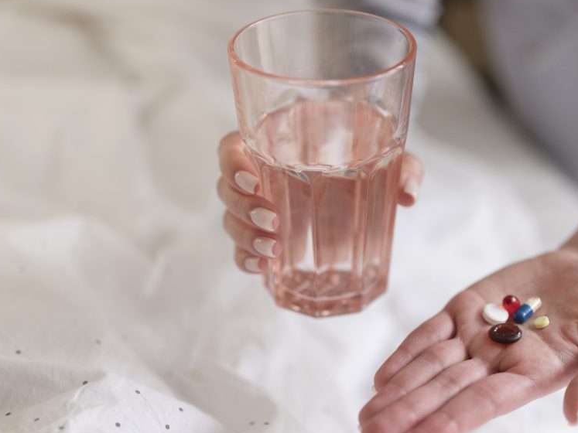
est. length of the clear glass tumbler: 6 in
the clear glass tumbler width across: 3 in
the clear glass tumbler z-depth: 21 in
